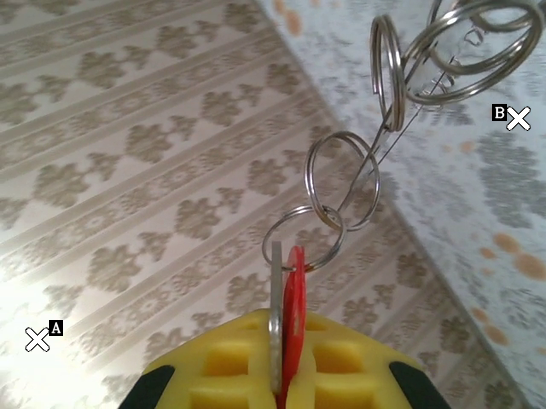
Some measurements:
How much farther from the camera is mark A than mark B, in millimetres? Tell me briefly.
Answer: Just about 78 millimetres.
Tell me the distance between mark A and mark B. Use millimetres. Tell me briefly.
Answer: Just about 628 millimetres.
